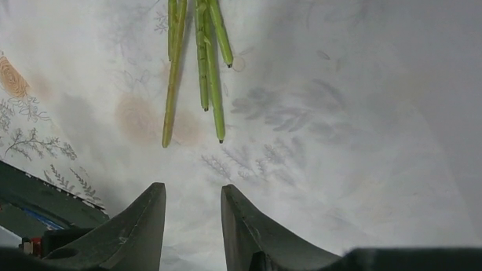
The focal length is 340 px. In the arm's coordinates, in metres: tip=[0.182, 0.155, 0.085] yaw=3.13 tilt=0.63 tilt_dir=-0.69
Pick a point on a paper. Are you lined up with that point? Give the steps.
Paper: pixel (368, 151)
Going straight down, the gripper lands at: (259, 123)
Offset right in the picture ≈ 0.063 m
Offset up in the picture ≈ -0.003 m
Picture right, in the arm's axes = (cos(yaw), sin(yaw)) = (cos(3.13), sin(3.13)) = (-1.000, 0.012)
Picture up, in the arm's axes = (-sin(yaw), cos(yaw)) = (-0.012, -1.000)
Move = offset right * picture right + offset up * picture up = 0.063 * (-1.000, 0.012) + (-0.003) * (-0.012, -1.000) = (-0.063, 0.004) m
New position = tip + move = (0.182, 0.155) + (-0.063, 0.004) = (0.119, 0.159) m
Length of the move = sqrt((-0.063)^2 + 0.004^2) = 0.063 m
Lined up (within 0.02 m)? 0.063 >= 0.02, so no
